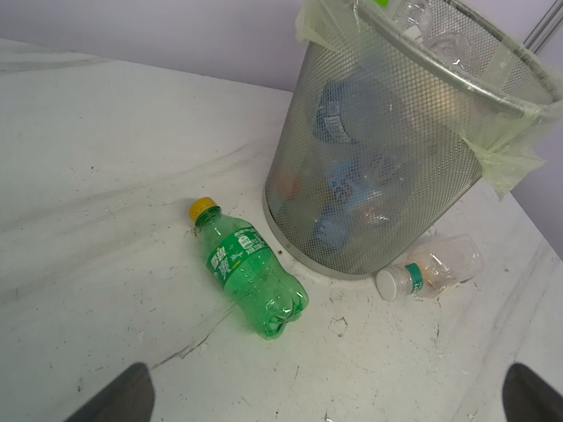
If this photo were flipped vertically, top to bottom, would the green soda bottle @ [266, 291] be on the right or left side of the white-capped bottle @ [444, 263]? left
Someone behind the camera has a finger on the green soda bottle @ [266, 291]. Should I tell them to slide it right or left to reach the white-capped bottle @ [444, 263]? right
